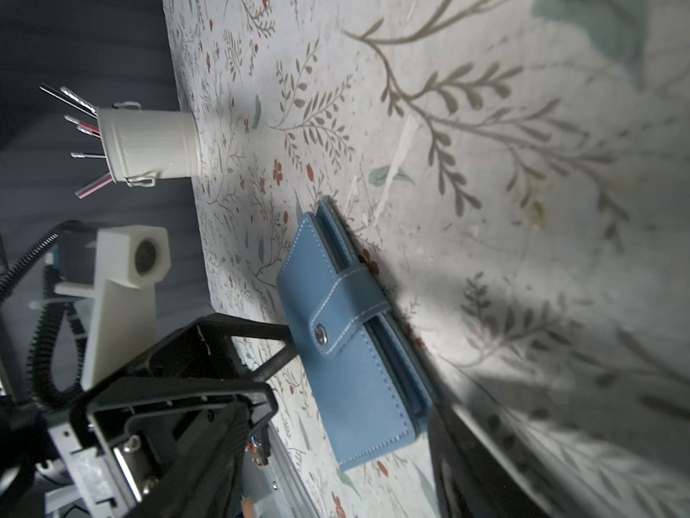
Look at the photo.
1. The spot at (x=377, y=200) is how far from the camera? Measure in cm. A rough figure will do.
12 centimetres
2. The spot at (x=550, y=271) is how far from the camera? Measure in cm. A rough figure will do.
7 centimetres
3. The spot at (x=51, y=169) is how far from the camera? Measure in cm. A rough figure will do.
49 centimetres
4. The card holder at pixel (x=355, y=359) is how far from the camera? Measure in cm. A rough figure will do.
12 centimetres
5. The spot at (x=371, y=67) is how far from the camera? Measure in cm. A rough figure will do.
10 centimetres
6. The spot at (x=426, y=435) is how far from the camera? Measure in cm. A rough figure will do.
9 centimetres
